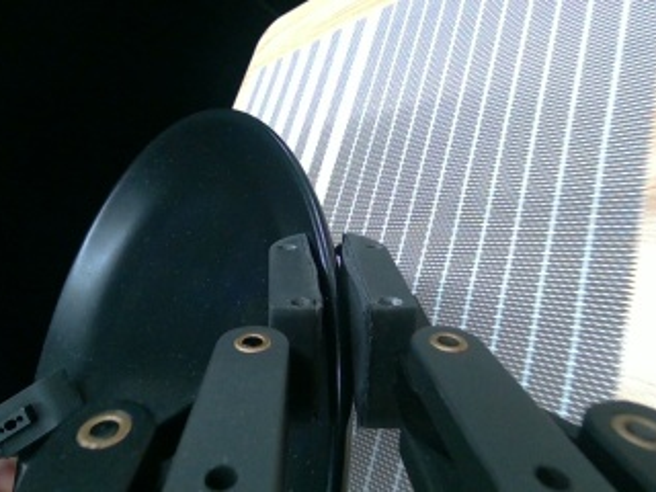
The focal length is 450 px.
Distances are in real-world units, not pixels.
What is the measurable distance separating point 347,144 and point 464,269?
0.115 m

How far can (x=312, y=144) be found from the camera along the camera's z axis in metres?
0.290

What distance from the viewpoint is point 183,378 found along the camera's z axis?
0.185m

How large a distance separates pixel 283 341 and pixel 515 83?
0.178 metres

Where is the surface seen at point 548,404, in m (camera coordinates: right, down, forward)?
(0.070, 0.051, 0.148)

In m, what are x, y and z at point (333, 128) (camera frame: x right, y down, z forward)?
(0.003, -0.074, 0.281)

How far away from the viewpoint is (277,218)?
0.161 meters

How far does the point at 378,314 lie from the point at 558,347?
102 millimetres

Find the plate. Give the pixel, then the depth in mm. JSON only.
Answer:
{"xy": [183, 277], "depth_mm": 200}

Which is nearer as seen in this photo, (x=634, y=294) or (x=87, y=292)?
(x=634, y=294)

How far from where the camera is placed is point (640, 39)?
0.559 ft

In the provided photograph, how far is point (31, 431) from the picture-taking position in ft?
0.623

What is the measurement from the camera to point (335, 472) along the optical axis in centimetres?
8.4

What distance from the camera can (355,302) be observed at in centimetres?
8.7

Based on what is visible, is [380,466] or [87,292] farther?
[87,292]

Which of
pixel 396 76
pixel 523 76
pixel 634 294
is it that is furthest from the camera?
pixel 396 76

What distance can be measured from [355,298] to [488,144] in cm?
13.9

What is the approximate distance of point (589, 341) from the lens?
14.7 cm
